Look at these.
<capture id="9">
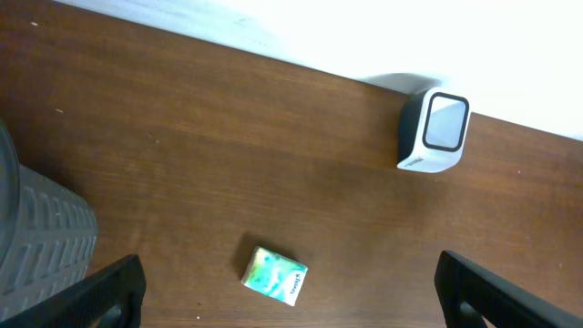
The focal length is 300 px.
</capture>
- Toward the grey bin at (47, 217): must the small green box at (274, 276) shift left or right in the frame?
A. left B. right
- A
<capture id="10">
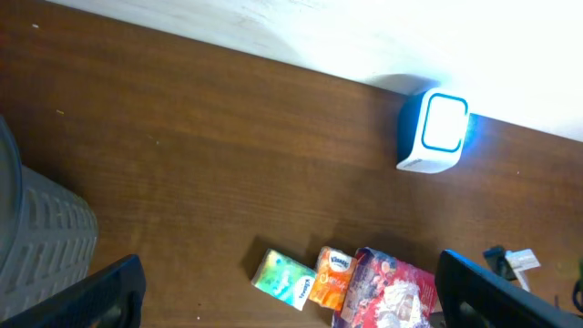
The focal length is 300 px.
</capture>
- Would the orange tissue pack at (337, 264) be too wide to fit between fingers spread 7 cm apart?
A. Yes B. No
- B
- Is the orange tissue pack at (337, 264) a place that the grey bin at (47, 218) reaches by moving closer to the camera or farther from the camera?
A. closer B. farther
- B
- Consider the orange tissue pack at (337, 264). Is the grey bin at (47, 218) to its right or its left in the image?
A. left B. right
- A
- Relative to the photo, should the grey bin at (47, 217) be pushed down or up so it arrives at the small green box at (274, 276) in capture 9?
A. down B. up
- A
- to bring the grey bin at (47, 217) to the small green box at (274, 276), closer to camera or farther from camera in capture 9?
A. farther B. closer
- A
